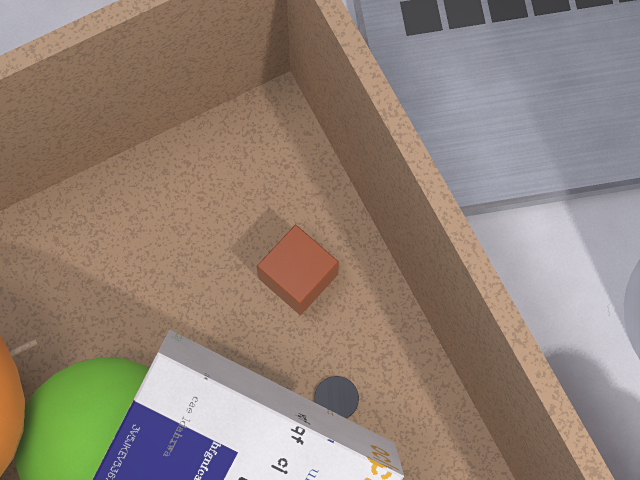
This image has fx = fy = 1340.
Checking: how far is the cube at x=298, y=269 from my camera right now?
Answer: 53.9cm
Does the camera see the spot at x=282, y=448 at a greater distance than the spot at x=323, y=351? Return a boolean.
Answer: false
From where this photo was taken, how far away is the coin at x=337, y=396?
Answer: 54.8cm
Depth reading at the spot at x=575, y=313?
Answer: 56.2cm
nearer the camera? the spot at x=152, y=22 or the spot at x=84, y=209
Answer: the spot at x=152, y=22
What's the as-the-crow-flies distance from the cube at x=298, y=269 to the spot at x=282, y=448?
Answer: 12.3cm
